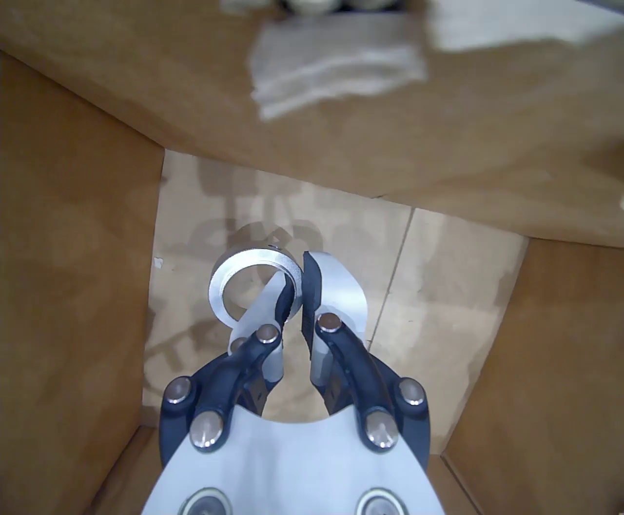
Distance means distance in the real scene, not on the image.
Query: Please compute the straight-line distance between point (176, 165) and point (211, 261). Say it as you would aloud.
Result: Seven centimetres.
Query: Please compute the straight-line distance between point (491, 245) and point (518, 434). Say it as you would aloud.
Result: Fourteen centimetres.
Query: Please compute the straight-line distance between point (128, 375) and point (516, 290). Say it as you would aloud.
Result: Thirty-one centimetres.
Query: Determine whether point (128, 375) is located at a distance greater than 40 centimetres from the camera.
Result: No.
Query: Tell me the distance from the viewpoint to point (491, 245). Say it as you would aloud.
Result: Nineteen centimetres.
Query: What's the distance from my viewpoint to point (211, 261)? Say it as you would aloud.
Result: Eighteen centimetres.
Query: What distance separates point (176, 165) from the camera? Say it as you would aloud.
Result: Seventeen centimetres.
Query: Give me the depth of point (518, 434). Say it as you would aloud.
Result: Sixteen centimetres.
